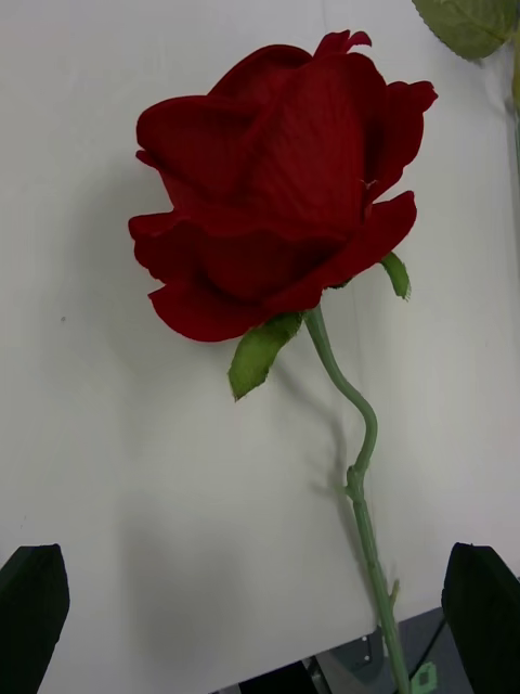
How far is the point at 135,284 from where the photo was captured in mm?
149

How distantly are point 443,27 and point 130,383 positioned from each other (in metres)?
0.205

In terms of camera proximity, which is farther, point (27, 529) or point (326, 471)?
point (326, 471)

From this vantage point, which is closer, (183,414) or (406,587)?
(183,414)

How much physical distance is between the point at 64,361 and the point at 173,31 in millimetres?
125

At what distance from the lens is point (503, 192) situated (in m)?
0.201

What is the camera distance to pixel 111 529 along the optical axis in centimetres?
14.7

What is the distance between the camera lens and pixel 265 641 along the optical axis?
165 millimetres

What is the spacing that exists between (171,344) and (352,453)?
0.285 feet

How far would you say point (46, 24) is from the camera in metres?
0.140

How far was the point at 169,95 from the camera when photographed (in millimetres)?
153

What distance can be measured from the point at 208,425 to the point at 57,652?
91 mm

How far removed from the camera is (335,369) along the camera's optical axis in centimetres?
16.8

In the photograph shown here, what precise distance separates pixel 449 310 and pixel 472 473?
7.6cm

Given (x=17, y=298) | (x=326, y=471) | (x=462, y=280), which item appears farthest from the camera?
(x=462, y=280)

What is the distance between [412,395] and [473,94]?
0.468 ft

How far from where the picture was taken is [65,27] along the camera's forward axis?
14.2 centimetres

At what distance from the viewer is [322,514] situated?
0.172 m

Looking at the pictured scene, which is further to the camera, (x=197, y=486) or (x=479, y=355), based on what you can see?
(x=479, y=355)

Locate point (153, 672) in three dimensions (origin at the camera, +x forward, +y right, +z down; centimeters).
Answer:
(15.2, -3.8, 11.8)

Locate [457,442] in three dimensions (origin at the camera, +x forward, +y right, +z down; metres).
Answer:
(0.193, 0.091, 0.044)

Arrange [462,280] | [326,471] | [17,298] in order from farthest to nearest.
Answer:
[462,280], [326,471], [17,298]

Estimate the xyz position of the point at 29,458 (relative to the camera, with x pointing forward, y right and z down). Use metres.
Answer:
(0.139, -0.075, 0.037)
